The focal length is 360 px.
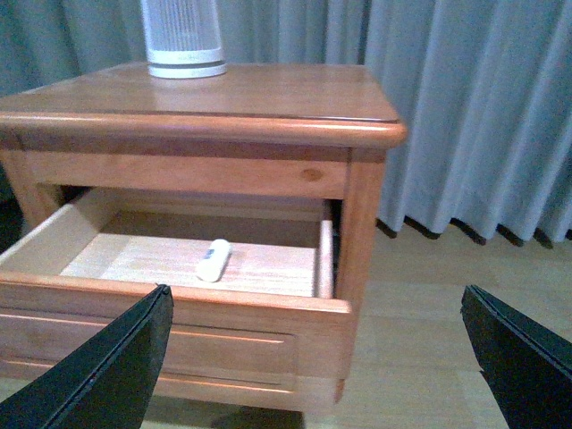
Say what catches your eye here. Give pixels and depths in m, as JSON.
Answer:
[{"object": "medicine bottle", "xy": [213, 259], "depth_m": 0.460}, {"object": "reddish-brown nightstand", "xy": [215, 125], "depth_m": 0.357}]

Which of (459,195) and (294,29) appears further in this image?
(459,195)

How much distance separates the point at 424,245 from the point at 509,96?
43.4 centimetres

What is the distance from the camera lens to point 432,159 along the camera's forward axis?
99.5 cm

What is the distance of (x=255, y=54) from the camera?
2.853 feet

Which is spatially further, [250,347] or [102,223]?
[102,223]

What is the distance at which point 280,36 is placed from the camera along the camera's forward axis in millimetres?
833

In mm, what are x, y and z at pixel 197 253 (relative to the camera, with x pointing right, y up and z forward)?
(-124, -48, 495)

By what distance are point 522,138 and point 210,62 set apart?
0.79 metres

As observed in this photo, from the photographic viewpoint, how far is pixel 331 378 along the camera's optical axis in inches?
12.89

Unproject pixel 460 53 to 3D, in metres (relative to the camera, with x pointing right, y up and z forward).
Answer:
(0.411, 0.390, 0.831)

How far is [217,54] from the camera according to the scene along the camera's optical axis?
556mm

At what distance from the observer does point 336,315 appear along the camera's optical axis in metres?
0.29

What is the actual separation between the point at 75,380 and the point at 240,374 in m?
0.30

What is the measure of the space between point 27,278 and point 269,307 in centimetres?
22.4

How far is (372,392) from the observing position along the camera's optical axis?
0.64m

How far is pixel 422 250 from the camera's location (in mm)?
1002

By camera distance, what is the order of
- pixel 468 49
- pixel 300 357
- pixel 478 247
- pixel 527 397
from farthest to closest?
pixel 478 247 > pixel 468 49 > pixel 300 357 > pixel 527 397
